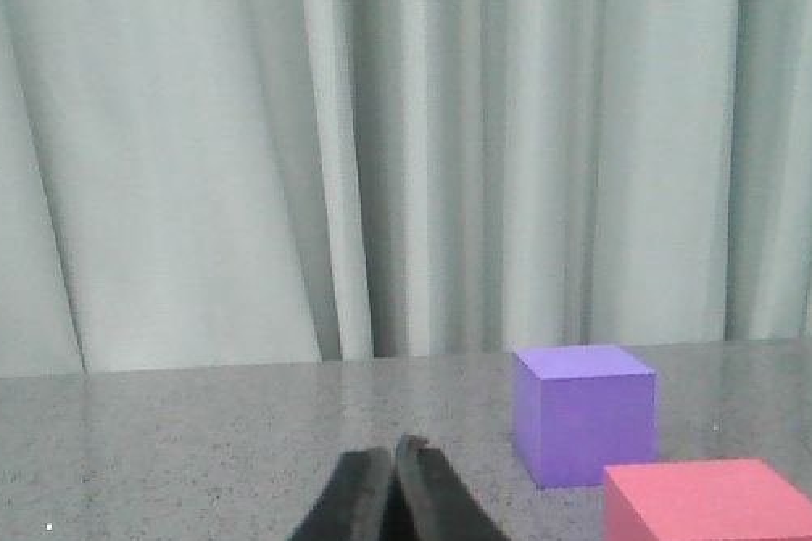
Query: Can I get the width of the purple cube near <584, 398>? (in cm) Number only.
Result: 7.8
